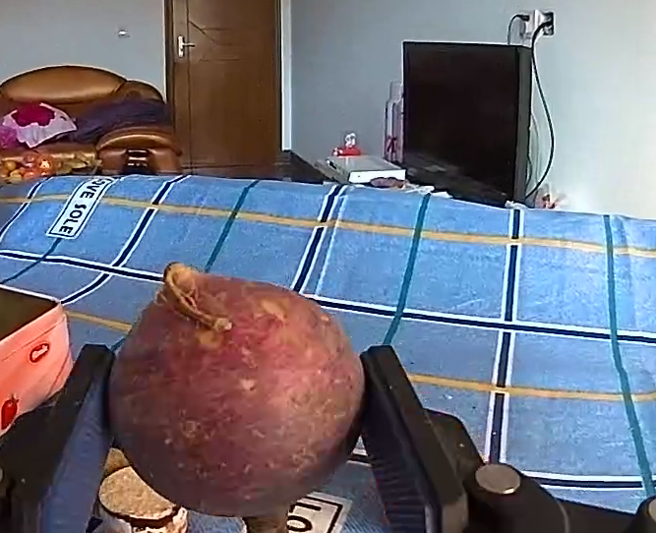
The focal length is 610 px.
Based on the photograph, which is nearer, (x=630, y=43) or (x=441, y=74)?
(x=630, y=43)

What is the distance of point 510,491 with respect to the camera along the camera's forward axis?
7.6 centimetres

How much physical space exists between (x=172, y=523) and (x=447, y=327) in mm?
250

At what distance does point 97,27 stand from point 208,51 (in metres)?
0.847

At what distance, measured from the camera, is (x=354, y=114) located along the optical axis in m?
3.275

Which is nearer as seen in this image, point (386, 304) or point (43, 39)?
point (386, 304)

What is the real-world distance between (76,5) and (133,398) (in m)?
4.450

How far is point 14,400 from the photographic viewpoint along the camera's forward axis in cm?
27.8

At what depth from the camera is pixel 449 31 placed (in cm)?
219.4

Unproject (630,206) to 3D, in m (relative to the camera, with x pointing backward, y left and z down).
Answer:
(-1.423, -0.791, -0.135)

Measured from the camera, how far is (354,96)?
10.674 feet

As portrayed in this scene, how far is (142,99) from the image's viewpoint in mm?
3584

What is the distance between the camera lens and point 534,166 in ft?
5.712

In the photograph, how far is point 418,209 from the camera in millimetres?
487

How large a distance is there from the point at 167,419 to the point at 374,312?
0.334 meters

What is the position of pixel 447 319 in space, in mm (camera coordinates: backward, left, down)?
(-415, -84, 37)

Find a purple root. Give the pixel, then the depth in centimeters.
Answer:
[237,402], 9.5 centimeters

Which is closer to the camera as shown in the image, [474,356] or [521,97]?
[474,356]
